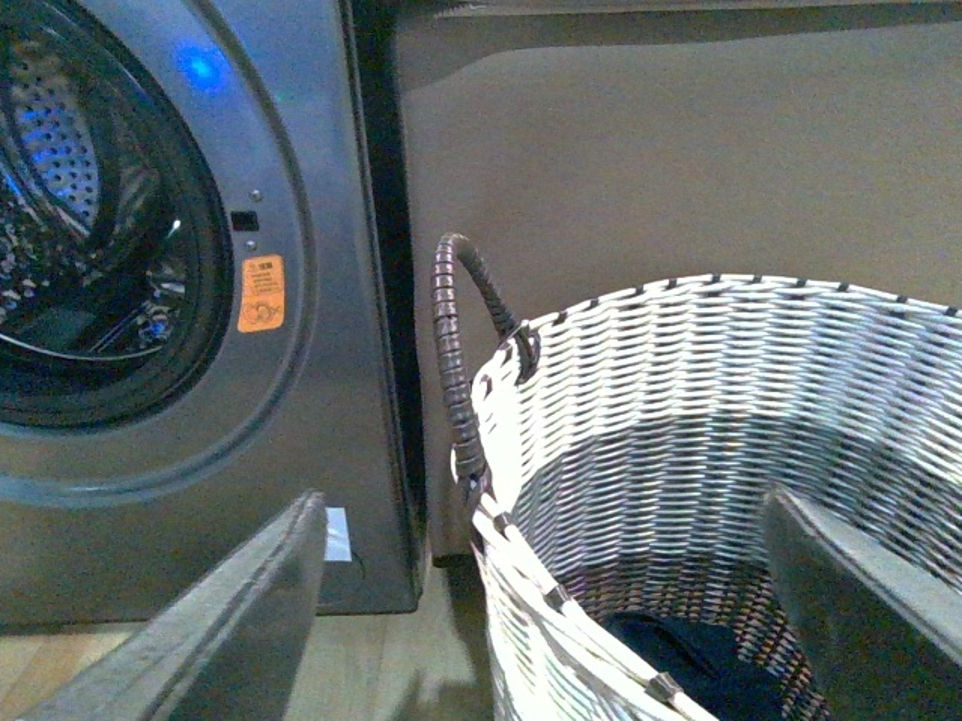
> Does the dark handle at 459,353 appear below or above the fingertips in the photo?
Above.
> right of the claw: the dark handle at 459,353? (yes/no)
No.
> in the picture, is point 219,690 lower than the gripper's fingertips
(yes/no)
Yes.
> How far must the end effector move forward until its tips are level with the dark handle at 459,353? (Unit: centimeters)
11.7 cm.
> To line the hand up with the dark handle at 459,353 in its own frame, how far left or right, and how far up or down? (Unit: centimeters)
Left by 1.7 cm; down by 3.6 cm.
